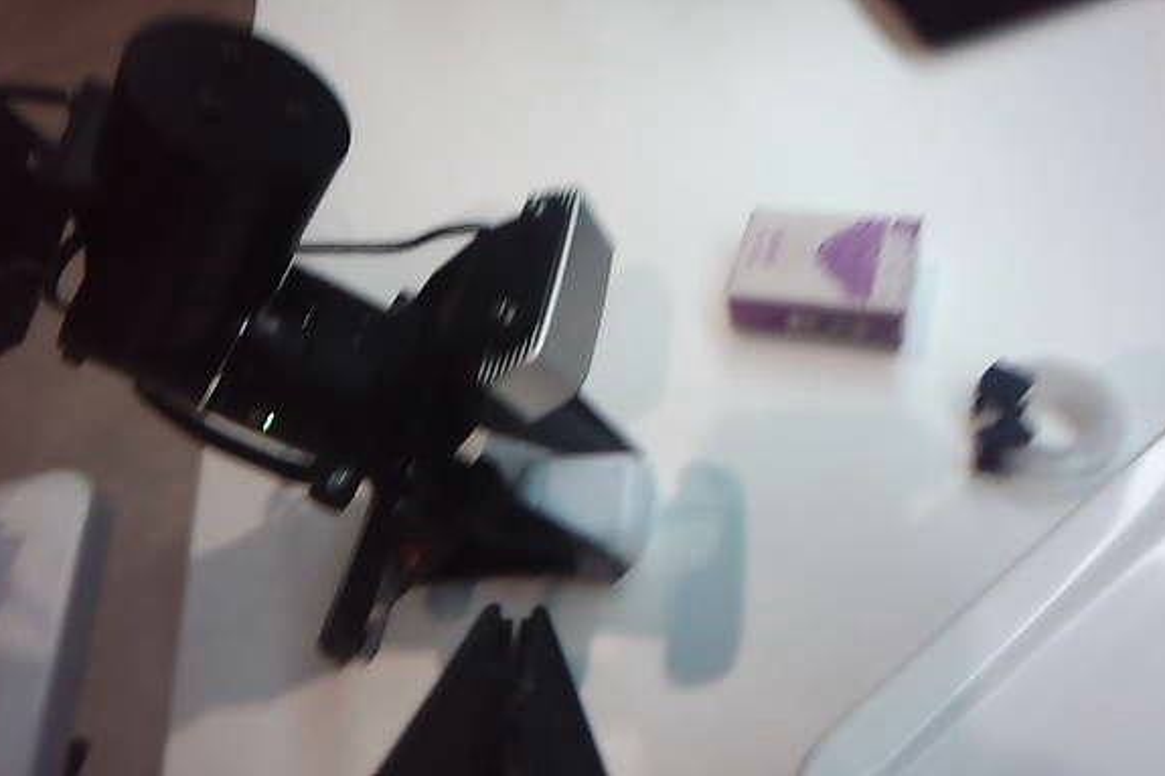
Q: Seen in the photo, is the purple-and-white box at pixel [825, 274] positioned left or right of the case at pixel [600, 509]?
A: Right.
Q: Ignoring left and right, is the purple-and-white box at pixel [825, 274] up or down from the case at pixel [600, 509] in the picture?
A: Up.
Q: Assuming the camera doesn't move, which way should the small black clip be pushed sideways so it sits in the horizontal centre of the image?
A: Left.
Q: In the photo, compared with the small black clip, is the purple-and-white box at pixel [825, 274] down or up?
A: Up.
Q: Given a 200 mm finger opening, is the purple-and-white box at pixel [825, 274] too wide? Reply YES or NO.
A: NO.
